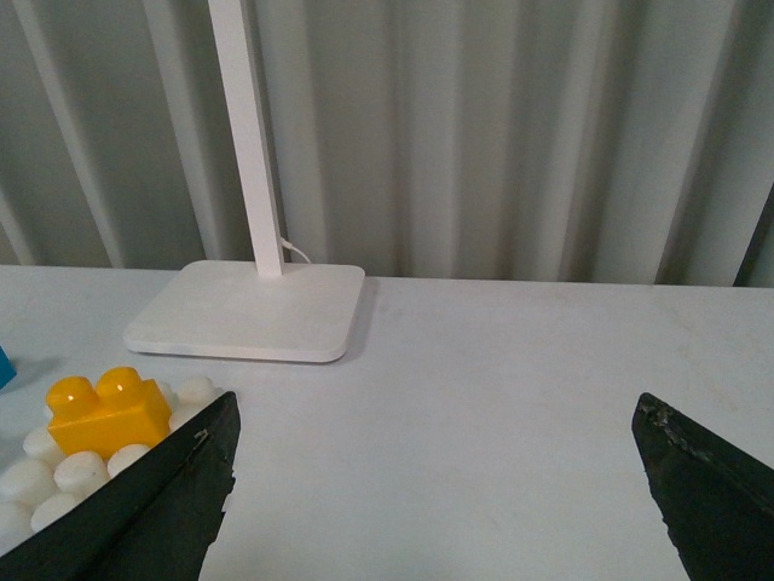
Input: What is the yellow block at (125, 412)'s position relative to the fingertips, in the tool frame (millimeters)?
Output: 168 millimeters to the left / 137 millimeters down / 140 millimeters forward
